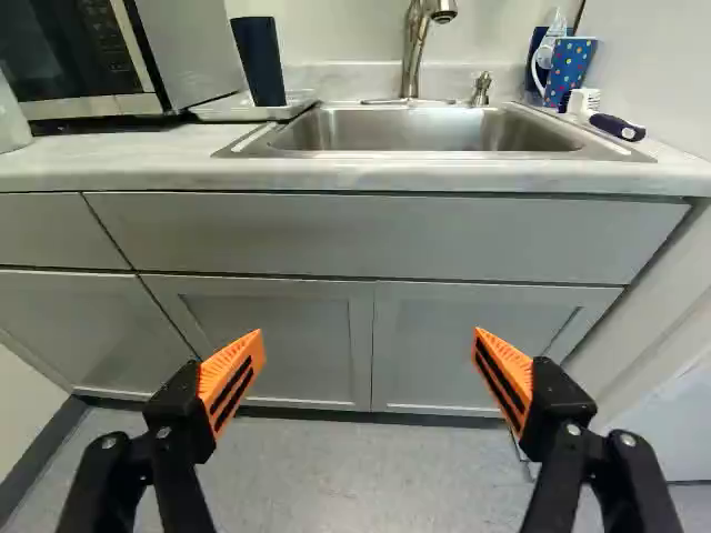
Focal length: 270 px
the polka-dot cup located at x=567, y=69 depth (from camera) ... 59.5 centimeters
d(the spot at pixel x=186, y=479, the desk located at x=367, y=171) ... 34.2 centimeters
the sink located at x=428, y=132-the dark blue cup located at x=258, y=61 closer to camera ... the dark blue cup
lens-to-desk located at x=367, y=171 distance ... 35.1 centimeters
farther item, the spot at pixel x=156, y=322 vs the white tray located at x=250, y=109 ... the spot at pixel x=156, y=322
farther object (the spot at pixel x=287, y=230 | the spot at pixel x=168, y=362) ... the spot at pixel x=168, y=362
the spot at pixel x=293, y=86 depth ... 77.3 centimeters
the spot at pixel x=604, y=52 camera range ... 54.5 centimeters
